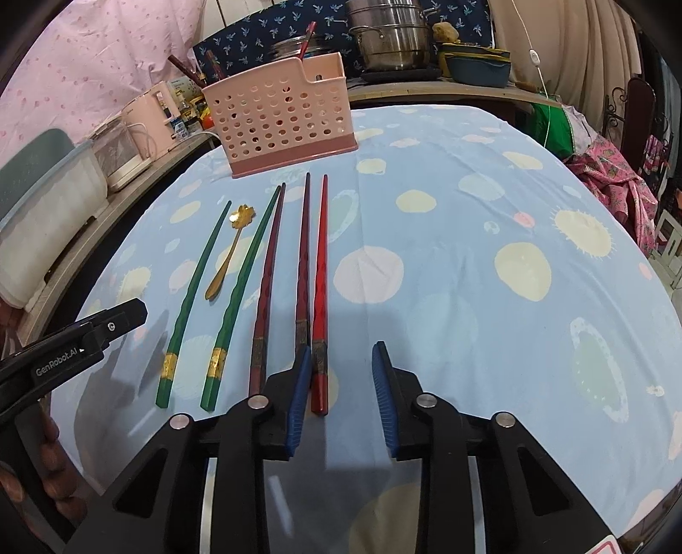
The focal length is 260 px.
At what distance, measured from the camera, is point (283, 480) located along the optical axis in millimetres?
97

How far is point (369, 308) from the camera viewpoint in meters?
0.152

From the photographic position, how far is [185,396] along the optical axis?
13.4cm

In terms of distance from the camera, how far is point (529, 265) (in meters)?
0.146

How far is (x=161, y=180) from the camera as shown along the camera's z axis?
18.81 inches

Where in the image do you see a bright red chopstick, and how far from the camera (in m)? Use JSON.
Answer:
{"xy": [320, 298], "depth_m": 0.161}

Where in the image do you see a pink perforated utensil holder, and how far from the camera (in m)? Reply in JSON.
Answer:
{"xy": [281, 124], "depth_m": 0.289}

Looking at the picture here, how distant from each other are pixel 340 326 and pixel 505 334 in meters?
0.094

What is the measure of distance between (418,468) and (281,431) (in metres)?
0.067

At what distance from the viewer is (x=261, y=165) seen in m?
0.327

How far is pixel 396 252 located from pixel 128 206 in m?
0.530

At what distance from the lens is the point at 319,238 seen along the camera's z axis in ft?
0.664

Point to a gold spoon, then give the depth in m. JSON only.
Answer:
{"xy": [225, 260], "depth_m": 0.213}

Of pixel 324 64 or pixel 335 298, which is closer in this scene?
pixel 335 298

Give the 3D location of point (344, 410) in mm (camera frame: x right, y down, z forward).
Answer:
(1, 59, 117)

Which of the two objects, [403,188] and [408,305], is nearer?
[408,305]

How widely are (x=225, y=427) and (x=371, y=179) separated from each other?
0.245 metres

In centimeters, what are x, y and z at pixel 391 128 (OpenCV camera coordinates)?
(7.8, -25.3, 36.5)

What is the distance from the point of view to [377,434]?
10.5cm
